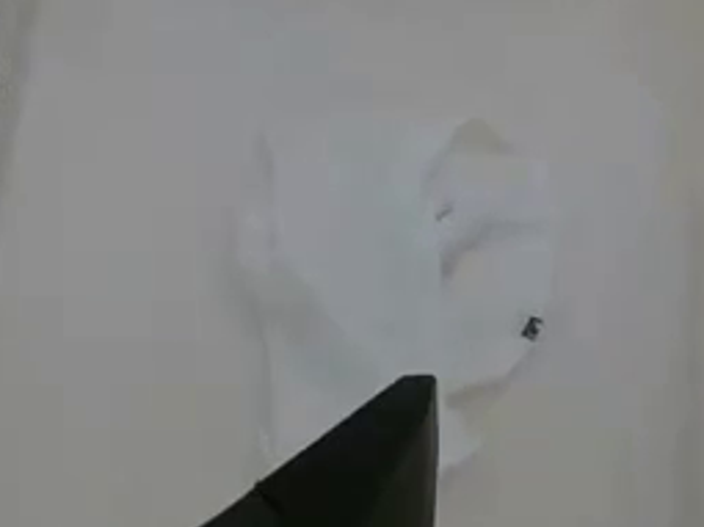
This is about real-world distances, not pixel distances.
Length of the straight line joining the spot at 274,384 and the spot at 641,4? Tell me briefly.
Roughly 21.4 centimeters in a straight line.

camera to the spot at 133,373 distance pls
Tell me briefly.
Depth: 34.1 centimeters.

What's the distance between the spot at 332,84 and the spot at 208,514? Tell me briefly.
The distance is about 16.7 centimeters.

At what distance from the camera does the spot at 641,4 appear? Tell me briefly.
The spot at 641,4 sits about 36.1 centimeters away.

